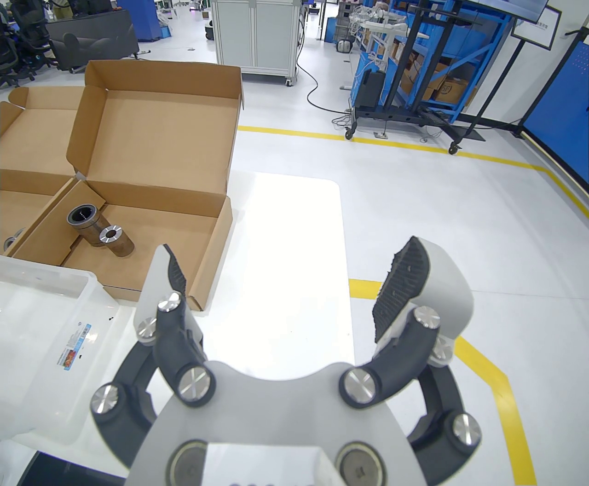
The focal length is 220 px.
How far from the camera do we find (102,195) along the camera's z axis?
46.5 cm

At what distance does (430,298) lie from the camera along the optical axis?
0.252 feet

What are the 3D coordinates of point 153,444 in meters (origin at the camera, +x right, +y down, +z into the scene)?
(-0.031, 0.049, 0.046)

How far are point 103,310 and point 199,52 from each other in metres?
4.166

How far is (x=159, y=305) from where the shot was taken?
0.269ft

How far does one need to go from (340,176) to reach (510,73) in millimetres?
2383

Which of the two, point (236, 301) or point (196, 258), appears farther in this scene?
point (196, 258)

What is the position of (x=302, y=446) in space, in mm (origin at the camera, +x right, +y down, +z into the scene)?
(4, 48, 46)

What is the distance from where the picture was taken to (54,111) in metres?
0.527

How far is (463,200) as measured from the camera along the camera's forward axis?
149.1cm

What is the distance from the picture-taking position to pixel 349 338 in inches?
13.65

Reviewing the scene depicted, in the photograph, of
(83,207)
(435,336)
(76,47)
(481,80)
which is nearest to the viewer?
(435,336)

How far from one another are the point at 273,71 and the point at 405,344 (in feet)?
10.182

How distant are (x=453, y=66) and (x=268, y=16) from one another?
1.850 m

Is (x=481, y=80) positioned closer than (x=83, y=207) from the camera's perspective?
No

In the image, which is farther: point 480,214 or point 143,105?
point 480,214

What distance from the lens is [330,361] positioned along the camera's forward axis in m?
0.324

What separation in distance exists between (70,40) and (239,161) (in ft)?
8.896

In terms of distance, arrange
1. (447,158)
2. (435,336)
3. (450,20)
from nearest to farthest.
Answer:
(435,336), (450,20), (447,158)

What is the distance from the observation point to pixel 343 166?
164.8 centimetres

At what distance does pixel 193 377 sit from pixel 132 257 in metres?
0.447

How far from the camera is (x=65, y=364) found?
0.250 metres

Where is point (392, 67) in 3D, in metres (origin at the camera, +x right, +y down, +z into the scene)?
(1.003, -1.553, 1.992)
